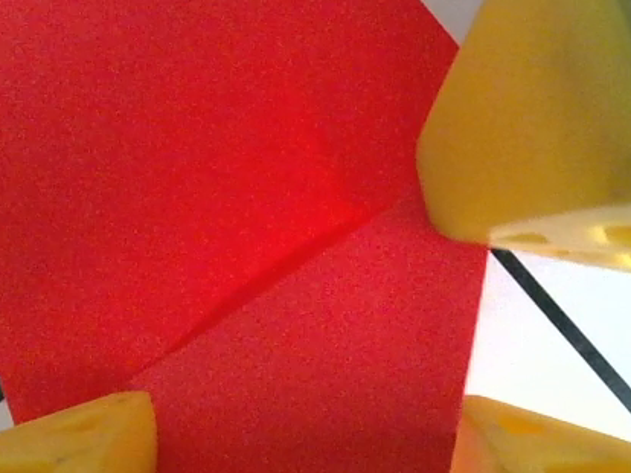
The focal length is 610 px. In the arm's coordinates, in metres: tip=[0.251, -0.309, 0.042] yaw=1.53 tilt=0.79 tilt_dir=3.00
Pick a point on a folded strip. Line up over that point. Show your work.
Folded strip: at (299, 421)
Where the gripper would land: (290, 422)
Gap right in the picture ≈ 0.002 m
Gap up in the picture ≈ 0.000 m
Picture right, in the arm's axes = (cos(yaw), sin(yaw)) = (cos(1.53), sin(1.53)) = (0.041, 0.999)
Picture up, in the arm's axes = (-sin(yaw), cos(yaw)) = (-0.999, 0.041)
Move = gap right * picture right + gap up * picture up = 0.002 * (0.041, 0.999) + 0.000 * (-0.999, 0.041) = (0.000, 0.002) m
New position = tip + move = (0.251, -0.309) + (0.000, 0.002) = (0.251, -0.307) m
Distance to move = sqrt(0.000^2 + 0.002^2) = 0.002 m
Lined up before the move (within 0.02 m)? 0.002 < 0.02, so yes
